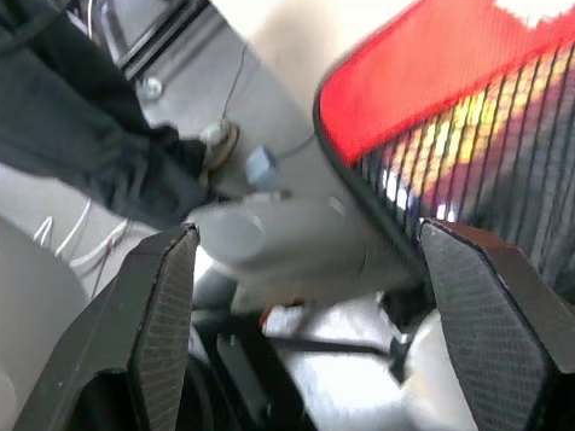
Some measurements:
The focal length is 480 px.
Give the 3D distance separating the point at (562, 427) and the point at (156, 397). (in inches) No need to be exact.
2

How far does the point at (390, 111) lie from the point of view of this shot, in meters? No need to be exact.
0.18

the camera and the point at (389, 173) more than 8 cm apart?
yep

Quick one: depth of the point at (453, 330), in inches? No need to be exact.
4

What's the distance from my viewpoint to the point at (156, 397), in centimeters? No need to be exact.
7

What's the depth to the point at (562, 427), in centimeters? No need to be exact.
7

